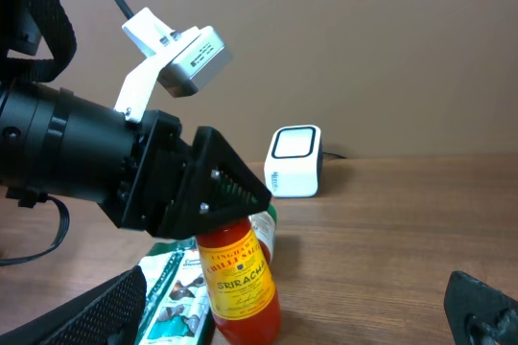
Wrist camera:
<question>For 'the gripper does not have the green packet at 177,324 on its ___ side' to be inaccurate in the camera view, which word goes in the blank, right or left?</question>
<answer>Left</answer>
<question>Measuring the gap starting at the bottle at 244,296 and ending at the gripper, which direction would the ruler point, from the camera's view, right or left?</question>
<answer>Right</answer>
